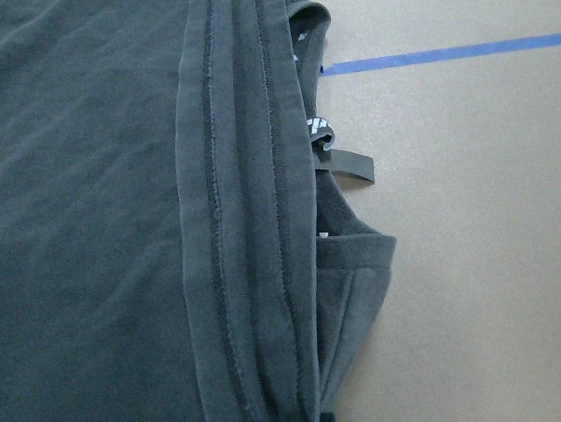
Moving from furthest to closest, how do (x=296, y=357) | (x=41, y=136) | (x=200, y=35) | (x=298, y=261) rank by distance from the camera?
(x=200, y=35) → (x=41, y=136) → (x=298, y=261) → (x=296, y=357)

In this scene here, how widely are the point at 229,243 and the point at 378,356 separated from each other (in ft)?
0.284

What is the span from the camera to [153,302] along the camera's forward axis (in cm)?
20.7

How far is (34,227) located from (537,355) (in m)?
0.255

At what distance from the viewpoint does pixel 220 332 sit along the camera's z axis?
7.56 inches

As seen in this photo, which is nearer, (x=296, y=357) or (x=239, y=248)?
(x=296, y=357)

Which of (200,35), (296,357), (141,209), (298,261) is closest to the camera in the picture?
(296,357)

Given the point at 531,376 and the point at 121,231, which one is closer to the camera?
the point at 531,376

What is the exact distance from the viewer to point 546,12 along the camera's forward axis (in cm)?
29.8

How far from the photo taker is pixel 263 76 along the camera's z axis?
0.275m

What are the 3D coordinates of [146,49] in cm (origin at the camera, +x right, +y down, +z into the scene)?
(-9.1, -11.0, 29.1)

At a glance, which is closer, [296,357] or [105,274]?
[296,357]

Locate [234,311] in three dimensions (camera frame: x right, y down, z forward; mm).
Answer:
(-21, 45, 196)

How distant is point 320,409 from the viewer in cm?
17.9

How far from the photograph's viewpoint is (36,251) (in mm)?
223

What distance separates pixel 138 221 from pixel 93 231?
0.079ft

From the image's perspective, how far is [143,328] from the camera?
201 mm

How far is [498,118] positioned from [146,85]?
0.217 m

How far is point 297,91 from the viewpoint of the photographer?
0.875ft

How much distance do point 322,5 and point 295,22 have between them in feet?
0.098

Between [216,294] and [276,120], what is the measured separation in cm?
11.1

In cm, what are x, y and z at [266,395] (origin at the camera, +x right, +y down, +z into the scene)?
(-0.6, 7.7, 18.2)

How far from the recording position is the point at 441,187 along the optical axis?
0.774ft
